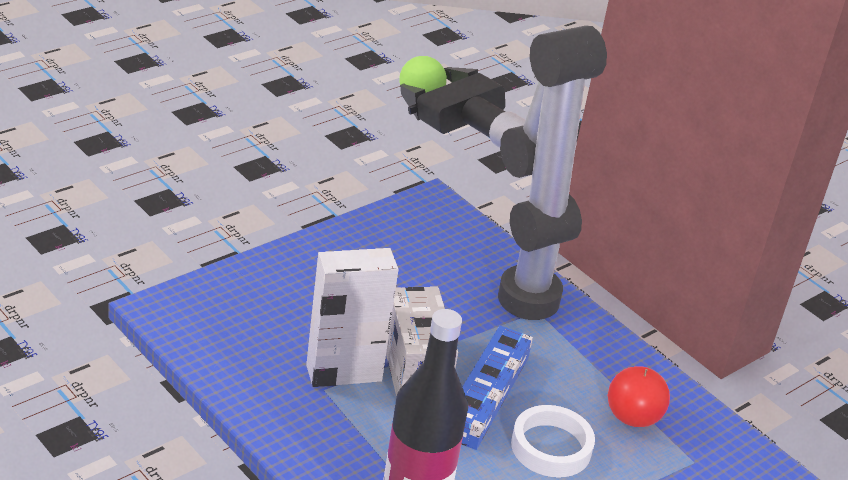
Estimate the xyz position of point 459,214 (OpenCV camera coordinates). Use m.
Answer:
(0.051, -0.036, 2.195)

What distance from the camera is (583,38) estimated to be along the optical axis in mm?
1828

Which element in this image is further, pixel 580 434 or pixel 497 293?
pixel 497 293

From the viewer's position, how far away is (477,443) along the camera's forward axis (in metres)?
1.811

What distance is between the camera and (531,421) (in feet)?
6.075

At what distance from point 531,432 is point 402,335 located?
19.6 cm

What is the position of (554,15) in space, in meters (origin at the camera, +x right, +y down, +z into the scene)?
(0.382, -0.658, 4.496)

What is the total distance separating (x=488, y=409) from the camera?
1822 millimetres

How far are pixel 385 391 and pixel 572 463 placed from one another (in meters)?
0.249

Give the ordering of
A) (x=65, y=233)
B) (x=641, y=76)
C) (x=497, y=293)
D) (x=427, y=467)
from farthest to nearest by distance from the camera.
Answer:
(x=65, y=233) → (x=641, y=76) → (x=497, y=293) → (x=427, y=467)

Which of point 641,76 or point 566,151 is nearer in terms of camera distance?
point 566,151

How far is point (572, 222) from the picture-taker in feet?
6.416

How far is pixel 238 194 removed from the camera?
3610 mm

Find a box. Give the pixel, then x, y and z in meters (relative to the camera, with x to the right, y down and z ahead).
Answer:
[493,381], at (0.084, 0.172, 1.863)

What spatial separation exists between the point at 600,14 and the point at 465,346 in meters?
2.695

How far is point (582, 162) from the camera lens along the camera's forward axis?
341.5 cm

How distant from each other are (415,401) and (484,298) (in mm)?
494

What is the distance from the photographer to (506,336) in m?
1.933
